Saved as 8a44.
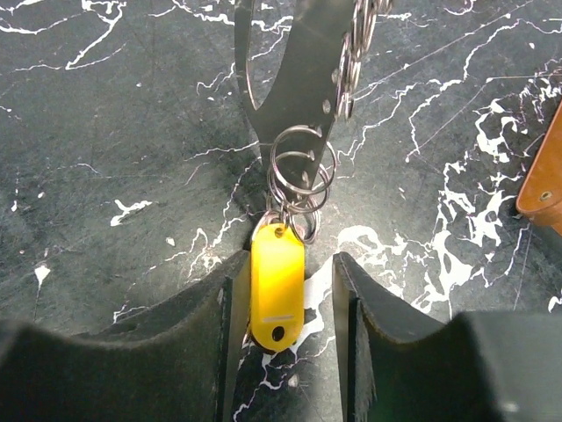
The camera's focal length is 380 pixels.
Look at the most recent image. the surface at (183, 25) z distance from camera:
7 inches
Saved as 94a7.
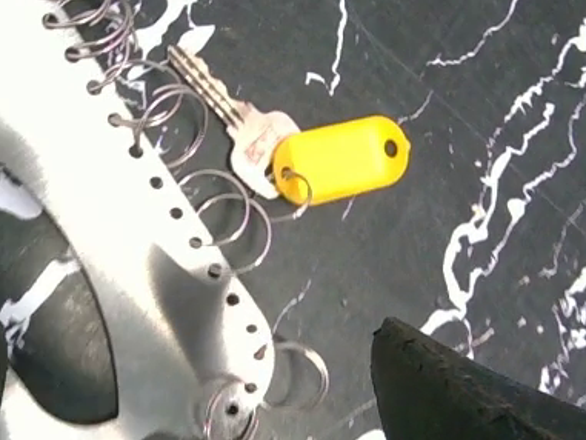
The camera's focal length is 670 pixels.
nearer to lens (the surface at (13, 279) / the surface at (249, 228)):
the surface at (13, 279)
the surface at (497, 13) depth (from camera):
10 inches
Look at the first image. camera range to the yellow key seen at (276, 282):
6 inches
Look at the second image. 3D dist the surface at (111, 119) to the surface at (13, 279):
2 inches
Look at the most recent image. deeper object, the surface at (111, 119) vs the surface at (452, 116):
the surface at (452, 116)
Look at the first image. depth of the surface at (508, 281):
8 inches
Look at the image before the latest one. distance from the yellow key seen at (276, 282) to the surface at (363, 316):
3 inches
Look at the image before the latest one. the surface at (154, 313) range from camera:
3 inches
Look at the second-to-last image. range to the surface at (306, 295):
6 inches
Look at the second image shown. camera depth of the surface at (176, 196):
7 inches
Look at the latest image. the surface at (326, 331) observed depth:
8 inches
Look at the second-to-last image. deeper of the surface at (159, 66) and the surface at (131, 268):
the surface at (159, 66)
